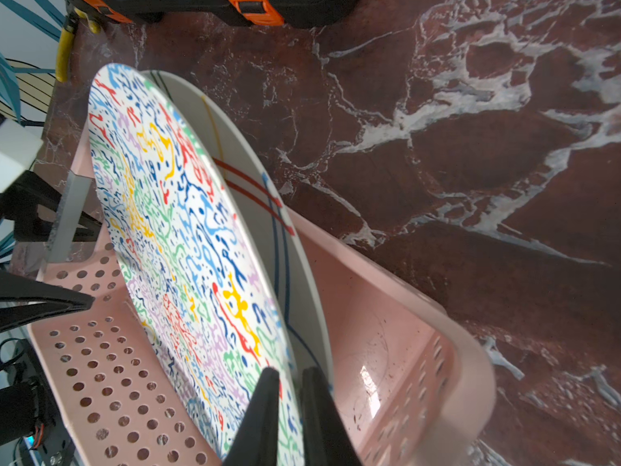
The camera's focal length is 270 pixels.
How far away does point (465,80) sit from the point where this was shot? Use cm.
17.3
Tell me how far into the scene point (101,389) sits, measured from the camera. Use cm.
20.5
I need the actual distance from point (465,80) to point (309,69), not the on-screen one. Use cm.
11.1
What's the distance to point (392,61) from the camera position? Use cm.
19.1
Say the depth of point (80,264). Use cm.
24.7
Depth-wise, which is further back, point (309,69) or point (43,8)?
point (43,8)
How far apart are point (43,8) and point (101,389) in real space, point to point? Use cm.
59.3
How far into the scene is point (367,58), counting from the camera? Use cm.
19.8
